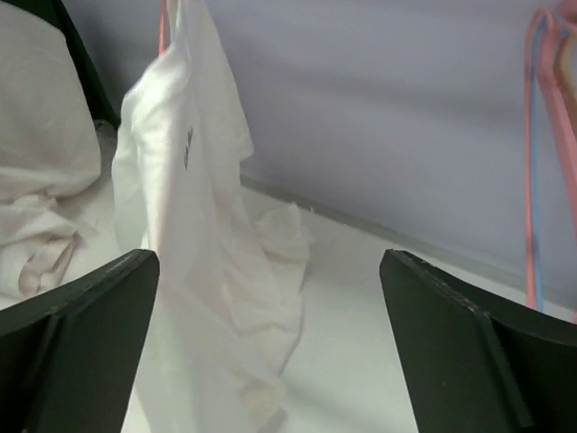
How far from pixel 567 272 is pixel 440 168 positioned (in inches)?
9.30

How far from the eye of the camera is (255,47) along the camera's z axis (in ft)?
1.887

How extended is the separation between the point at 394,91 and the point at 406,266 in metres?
0.451

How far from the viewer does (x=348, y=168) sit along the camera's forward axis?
0.658 m

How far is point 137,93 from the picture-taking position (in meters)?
0.264

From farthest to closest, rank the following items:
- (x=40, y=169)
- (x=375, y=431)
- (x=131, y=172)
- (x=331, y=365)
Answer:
1. (x=40, y=169)
2. (x=331, y=365)
3. (x=375, y=431)
4. (x=131, y=172)

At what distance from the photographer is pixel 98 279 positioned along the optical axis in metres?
0.106

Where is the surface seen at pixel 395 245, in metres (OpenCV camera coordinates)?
(0.172, 0.046, 0.676)

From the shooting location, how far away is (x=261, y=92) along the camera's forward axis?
24.78 inches

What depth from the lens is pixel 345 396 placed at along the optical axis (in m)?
0.518

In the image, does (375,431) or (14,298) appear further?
(14,298)

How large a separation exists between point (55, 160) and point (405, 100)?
58.0cm

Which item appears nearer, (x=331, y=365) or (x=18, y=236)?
(x=331, y=365)

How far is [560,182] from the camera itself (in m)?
0.507

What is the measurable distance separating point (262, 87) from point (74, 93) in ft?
1.071

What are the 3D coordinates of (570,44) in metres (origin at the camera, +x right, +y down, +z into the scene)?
(0.248, -0.152, 0.367)

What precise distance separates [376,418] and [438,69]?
419 mm

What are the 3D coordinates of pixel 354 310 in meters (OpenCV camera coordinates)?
(0.094, 0.132, 0.596)

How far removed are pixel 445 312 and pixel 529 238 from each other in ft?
1.871

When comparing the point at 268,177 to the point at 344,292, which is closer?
the point at 344,292

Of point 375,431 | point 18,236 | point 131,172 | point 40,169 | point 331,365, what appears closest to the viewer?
point 131,172

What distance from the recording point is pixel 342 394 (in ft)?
1.705

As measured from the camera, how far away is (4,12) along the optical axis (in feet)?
1.754
